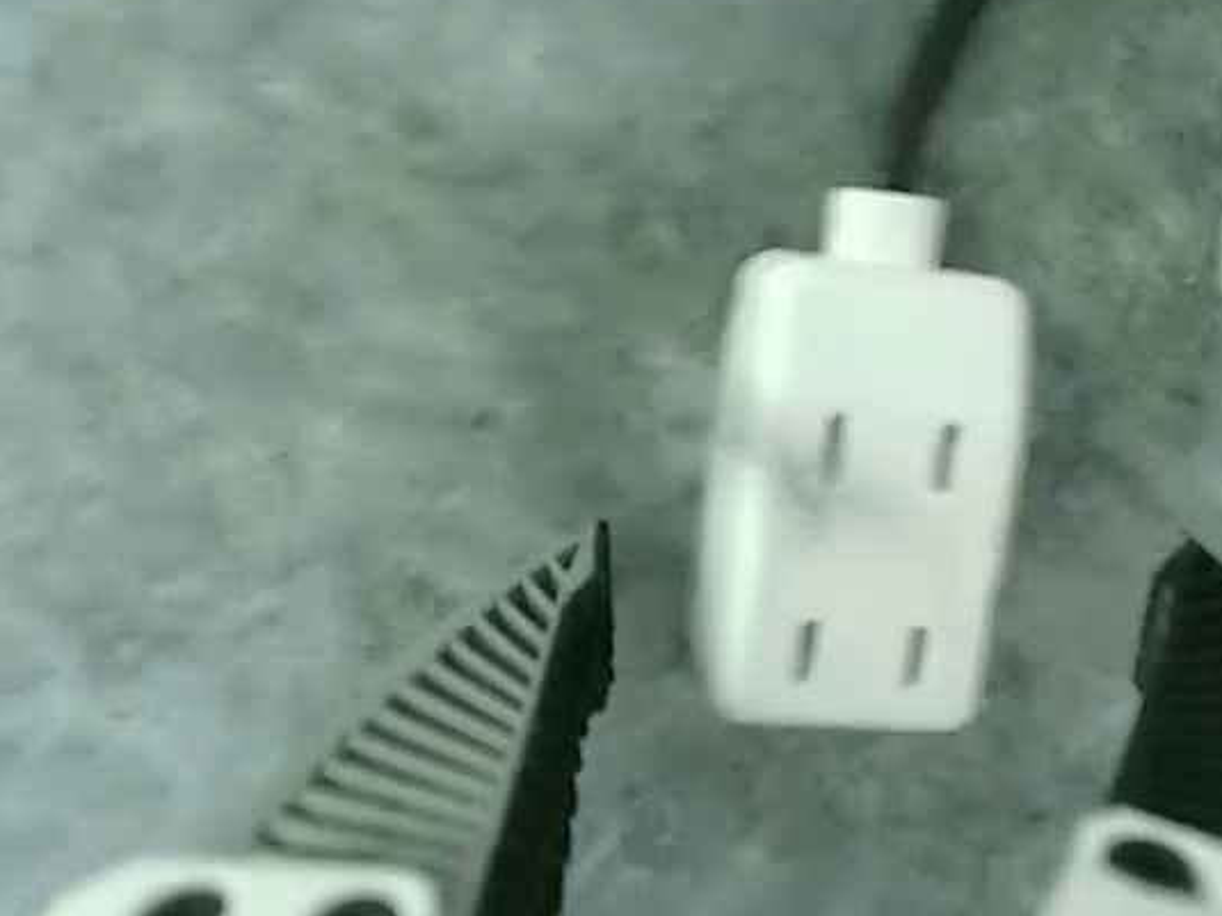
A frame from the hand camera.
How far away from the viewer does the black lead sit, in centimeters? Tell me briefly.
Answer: It's roughly 11.5 centimeters from the lens.
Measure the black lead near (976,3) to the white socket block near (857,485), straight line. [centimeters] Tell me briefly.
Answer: My estimate is 5.5 centimeters.
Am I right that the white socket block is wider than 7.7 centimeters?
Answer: No.
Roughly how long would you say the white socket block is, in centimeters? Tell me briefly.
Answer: It's 5.9 centimeters long.
